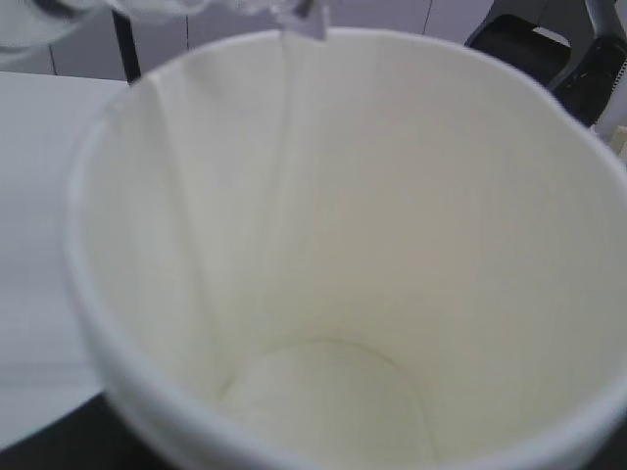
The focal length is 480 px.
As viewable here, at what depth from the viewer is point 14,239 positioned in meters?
0.380

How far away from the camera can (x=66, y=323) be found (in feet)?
1.071

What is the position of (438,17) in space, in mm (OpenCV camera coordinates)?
(384, -623, 1495)

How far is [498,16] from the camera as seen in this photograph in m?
0.324

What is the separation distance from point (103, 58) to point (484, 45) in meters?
1.288

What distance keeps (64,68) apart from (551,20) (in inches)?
55.27

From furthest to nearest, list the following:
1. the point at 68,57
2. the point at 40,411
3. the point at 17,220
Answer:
1. the point at 68,57
2. the point at 17,220
3. the point at 40,411

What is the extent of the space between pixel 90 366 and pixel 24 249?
0.130 metres

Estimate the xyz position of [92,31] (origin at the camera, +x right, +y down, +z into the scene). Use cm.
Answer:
(-59.7, -50.7, 131.5)

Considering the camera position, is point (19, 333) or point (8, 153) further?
point (8, 153)

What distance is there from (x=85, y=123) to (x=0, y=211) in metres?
0.159

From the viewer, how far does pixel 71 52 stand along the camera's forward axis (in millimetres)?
1350

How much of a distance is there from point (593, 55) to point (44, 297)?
385mm

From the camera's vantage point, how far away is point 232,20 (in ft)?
4.156

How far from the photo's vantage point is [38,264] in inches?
14.33

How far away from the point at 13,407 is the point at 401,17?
4.799ft

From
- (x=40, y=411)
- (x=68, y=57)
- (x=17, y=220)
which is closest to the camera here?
(x=40, y=411)

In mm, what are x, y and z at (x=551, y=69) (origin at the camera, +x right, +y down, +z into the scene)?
(150, -95, 308)

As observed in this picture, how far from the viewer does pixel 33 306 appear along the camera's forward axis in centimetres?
33.4

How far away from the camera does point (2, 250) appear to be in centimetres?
37.1

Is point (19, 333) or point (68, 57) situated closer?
point (19, 333)

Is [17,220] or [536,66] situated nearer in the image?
[536,66]

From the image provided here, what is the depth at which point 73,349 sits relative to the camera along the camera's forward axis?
31.2 centimetres
